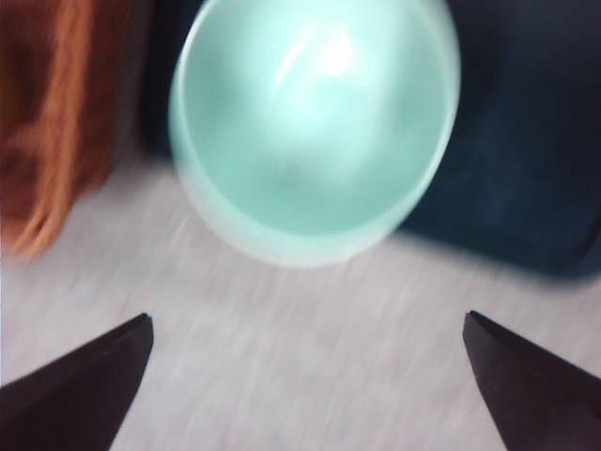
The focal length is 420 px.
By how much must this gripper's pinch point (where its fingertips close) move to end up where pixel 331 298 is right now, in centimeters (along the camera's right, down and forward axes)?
(1.2, 1.4, 12.4)

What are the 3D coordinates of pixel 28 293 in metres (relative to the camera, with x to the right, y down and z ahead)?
(-0.207, 0.051, 0.316)

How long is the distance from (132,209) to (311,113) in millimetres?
137

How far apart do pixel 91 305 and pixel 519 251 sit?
275mm

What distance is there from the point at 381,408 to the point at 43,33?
310 millimetres

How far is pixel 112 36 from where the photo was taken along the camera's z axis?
240 mm

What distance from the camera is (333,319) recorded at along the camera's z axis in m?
0.248

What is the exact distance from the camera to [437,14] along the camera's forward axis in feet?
0.676

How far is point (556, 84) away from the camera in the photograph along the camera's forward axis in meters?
0.195

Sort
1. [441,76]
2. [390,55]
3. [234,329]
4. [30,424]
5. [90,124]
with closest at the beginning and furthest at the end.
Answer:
[30,424] → [441,76] → [390,55] → [90,124] → [234,329]

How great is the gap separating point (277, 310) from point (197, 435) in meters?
0.110

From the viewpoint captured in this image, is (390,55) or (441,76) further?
(390,55)

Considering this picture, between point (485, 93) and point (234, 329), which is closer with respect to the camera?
point (485, 93)

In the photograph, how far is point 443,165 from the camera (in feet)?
0.704

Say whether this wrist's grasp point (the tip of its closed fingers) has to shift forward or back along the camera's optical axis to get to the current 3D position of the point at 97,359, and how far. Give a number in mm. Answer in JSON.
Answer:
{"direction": "back", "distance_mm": 28}

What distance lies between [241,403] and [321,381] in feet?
0.190

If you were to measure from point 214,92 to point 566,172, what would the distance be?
0.169 m

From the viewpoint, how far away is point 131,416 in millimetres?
302

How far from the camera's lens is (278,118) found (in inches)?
8.92

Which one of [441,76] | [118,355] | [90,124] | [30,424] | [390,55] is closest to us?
[30,424]

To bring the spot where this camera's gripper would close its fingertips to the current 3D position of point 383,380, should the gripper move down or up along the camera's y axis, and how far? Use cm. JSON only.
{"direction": "down", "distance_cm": 6.0}

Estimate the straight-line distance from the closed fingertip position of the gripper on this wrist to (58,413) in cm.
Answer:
6.4

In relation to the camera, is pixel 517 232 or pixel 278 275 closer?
pixel 517 232

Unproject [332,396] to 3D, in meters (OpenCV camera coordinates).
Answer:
(0.015, 0.103, 0.255)

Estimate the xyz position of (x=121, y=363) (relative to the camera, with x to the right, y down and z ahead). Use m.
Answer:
(-0.046, 0.034, 0.105)

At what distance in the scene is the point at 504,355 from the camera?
10.0 centimetres

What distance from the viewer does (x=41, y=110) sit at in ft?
0.908
